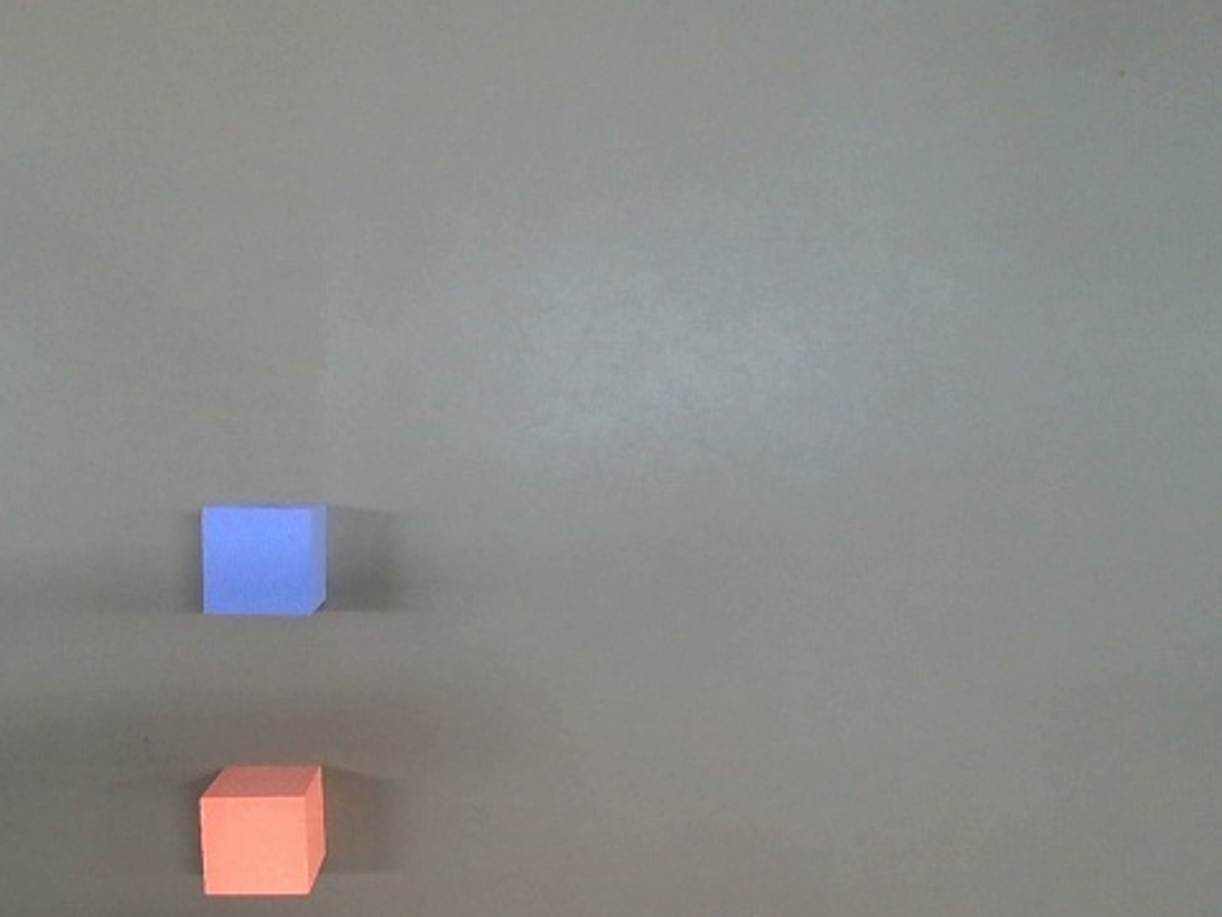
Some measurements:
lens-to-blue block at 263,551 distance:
0.550 meters
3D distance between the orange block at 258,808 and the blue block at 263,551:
0.151 meters
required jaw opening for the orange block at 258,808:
0.072 meters
